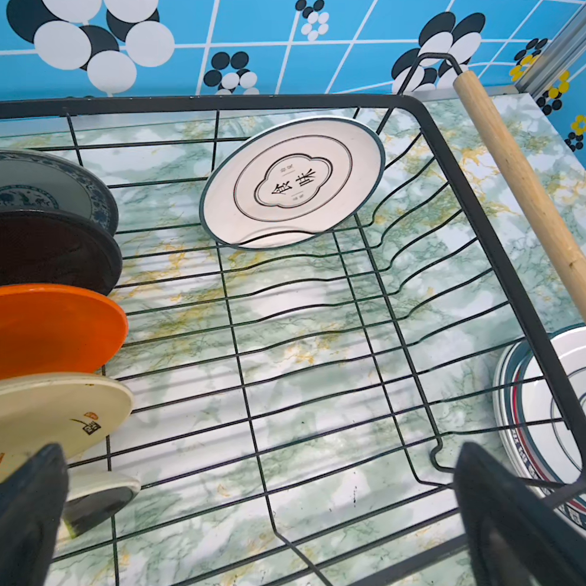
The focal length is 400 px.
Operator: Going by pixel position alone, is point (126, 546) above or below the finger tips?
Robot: Point (126, 546) appears below the finger tips in the picture.
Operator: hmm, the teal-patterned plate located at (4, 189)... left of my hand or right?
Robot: Going by the photo, left.
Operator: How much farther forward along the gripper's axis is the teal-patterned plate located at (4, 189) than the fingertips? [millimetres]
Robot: 227 millimeters.
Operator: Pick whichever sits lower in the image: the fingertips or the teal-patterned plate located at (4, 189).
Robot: The fingertips are lower in the image.
